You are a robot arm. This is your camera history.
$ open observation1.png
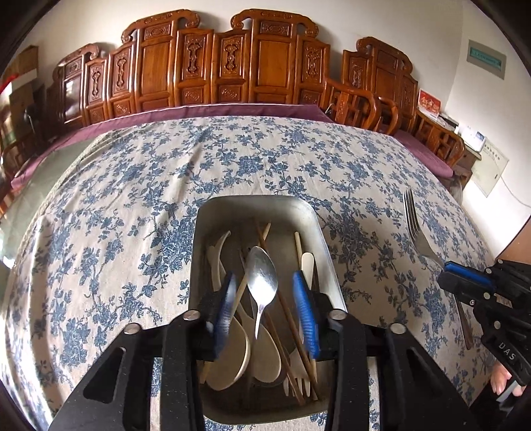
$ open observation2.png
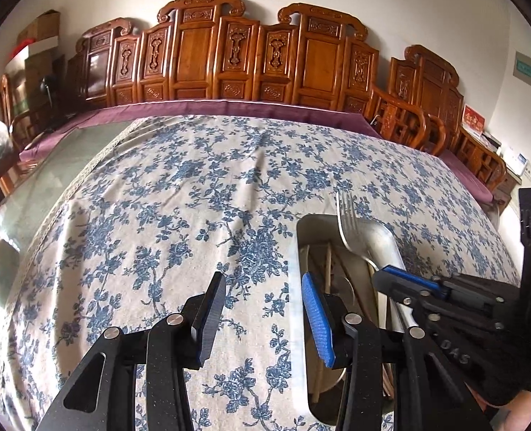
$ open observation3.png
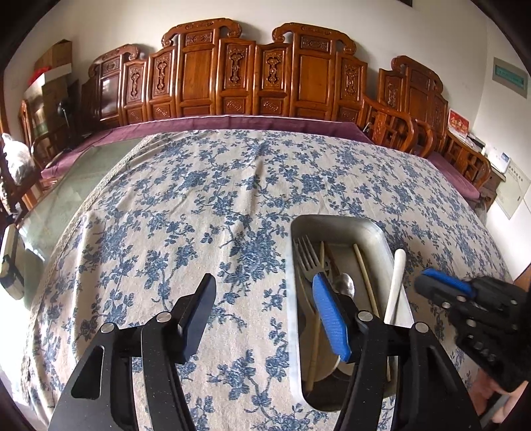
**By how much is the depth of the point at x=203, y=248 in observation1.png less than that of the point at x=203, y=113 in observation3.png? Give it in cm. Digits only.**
87.4

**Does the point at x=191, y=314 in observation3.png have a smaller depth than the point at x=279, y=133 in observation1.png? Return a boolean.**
true

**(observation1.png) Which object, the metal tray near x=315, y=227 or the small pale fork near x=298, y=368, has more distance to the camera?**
metal tray

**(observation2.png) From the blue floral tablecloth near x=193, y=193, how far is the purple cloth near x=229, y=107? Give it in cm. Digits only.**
80.2

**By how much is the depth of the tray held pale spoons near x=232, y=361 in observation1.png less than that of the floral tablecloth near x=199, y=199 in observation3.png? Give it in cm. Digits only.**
20.7

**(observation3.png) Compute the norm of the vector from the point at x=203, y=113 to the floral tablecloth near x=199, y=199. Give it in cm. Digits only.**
102.0

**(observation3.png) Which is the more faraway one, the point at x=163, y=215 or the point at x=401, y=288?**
point at x=163, y=215

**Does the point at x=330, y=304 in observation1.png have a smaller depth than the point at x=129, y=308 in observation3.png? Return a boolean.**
true

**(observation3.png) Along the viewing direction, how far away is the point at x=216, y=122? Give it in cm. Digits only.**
95.1

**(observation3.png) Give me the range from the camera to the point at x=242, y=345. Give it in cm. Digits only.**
18.1

